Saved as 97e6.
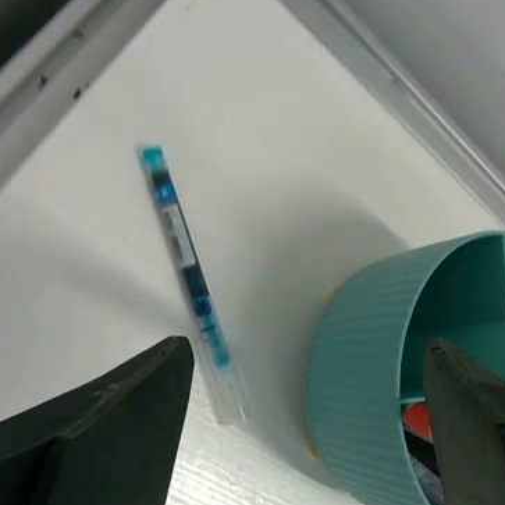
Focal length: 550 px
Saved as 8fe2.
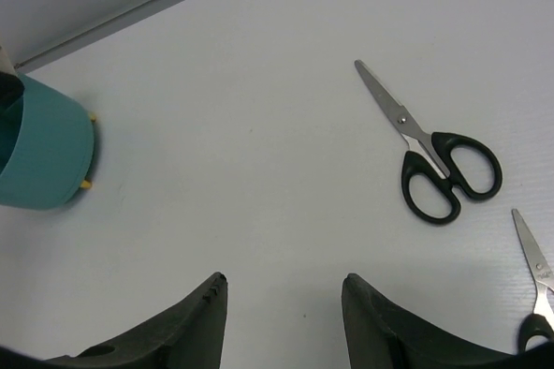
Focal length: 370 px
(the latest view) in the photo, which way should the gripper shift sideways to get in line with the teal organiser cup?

left

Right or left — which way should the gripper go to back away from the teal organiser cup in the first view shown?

left

